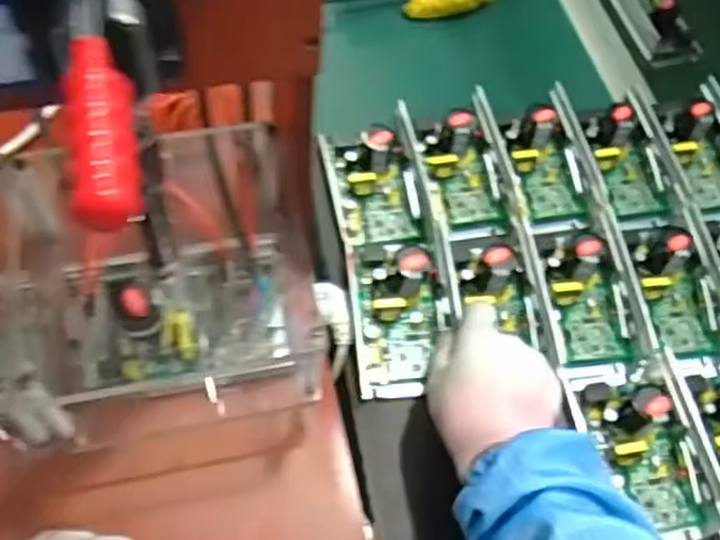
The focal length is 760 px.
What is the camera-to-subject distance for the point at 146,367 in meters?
0.472

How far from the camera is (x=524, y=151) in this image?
0.678 m

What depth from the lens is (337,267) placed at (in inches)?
25.11

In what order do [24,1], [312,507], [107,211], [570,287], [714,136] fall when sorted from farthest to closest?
[714,136] > [570,287] > [312,507] > [24,1] > [107,211]

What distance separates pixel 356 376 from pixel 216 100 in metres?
0.235

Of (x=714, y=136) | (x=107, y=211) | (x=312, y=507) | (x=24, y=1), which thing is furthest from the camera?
(x=714, y=136)

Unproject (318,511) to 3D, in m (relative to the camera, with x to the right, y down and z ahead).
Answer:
(-0.025, 0.147, 0.463)

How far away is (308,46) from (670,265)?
41.5 centimetres

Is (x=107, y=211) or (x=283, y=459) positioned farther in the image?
(x=283, y=459)

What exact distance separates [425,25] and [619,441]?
0.550 m

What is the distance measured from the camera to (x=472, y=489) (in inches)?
17.09

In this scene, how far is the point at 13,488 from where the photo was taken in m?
0.453

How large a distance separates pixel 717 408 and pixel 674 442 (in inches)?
1.65

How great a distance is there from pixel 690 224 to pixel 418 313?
0.248 m

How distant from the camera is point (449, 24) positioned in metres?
0.910

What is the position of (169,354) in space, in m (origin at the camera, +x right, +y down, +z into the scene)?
(-0.119, 0.053, 0.474)

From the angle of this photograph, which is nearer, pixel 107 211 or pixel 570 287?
pixel 107 211

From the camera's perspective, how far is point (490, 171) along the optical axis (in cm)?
66.8

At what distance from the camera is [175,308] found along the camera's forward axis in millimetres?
477

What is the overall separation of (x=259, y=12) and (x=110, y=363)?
24.4cm

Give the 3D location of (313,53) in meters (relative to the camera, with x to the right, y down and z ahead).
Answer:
(-0.021, -0.096, 0.340)

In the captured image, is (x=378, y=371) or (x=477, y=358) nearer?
(x=477, y=358)

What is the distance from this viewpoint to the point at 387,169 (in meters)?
0.674
